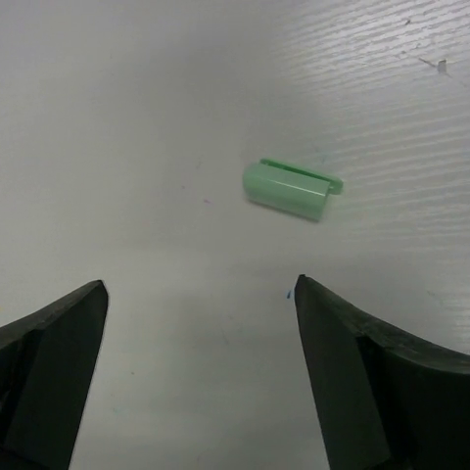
### how far is the small pale green cap away from the gripper tips
6.3 centimeters

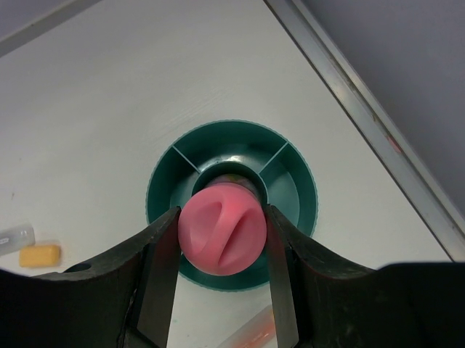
### how far is the small yellow eraser @ (40, 255) away from the gripper tips
28.3 centimeters

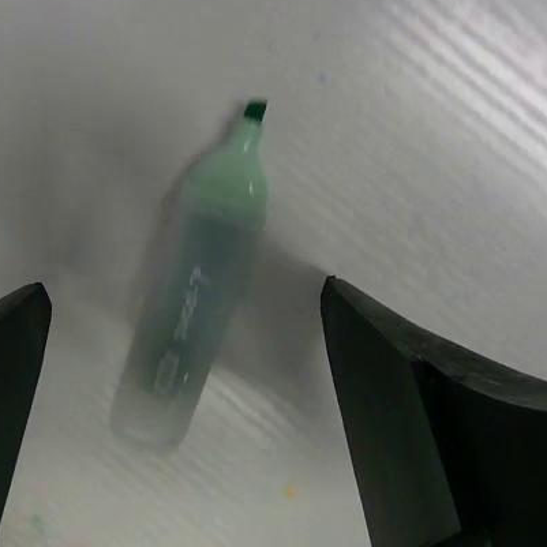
### how far is the pen @ (194, 288) away from the gripper tips
0.7 centimeters

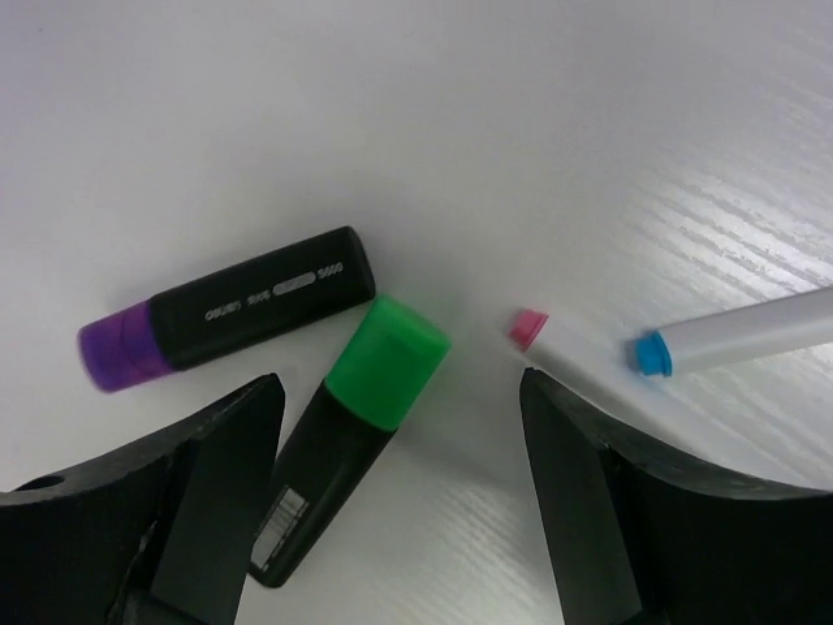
### how far is the purple-capped highlighter @ (249, 311) away from the gripper tips
5.2 centimeters

